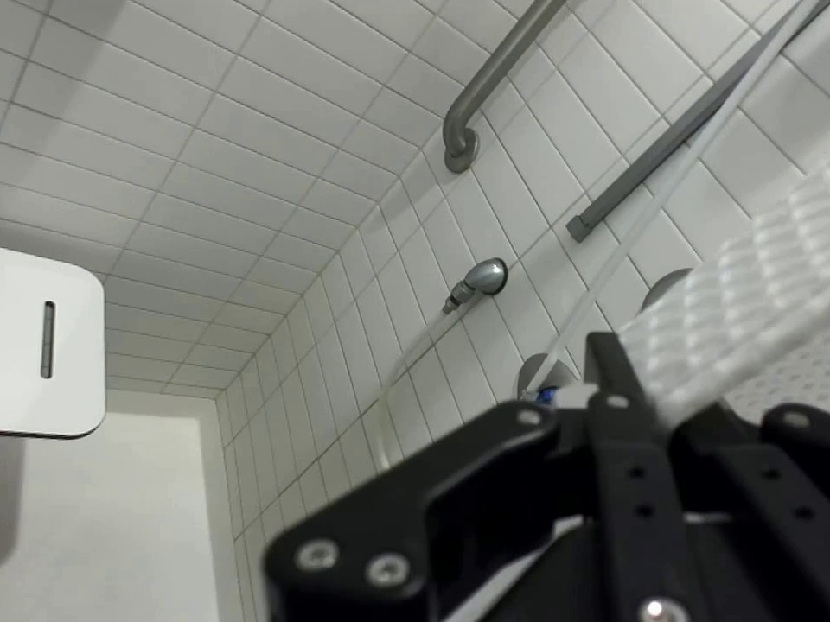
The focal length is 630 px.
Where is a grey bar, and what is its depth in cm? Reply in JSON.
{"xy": [580, 225], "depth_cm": 94.2}
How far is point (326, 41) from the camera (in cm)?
108.5
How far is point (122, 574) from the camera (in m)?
1.354
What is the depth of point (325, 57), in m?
1.107
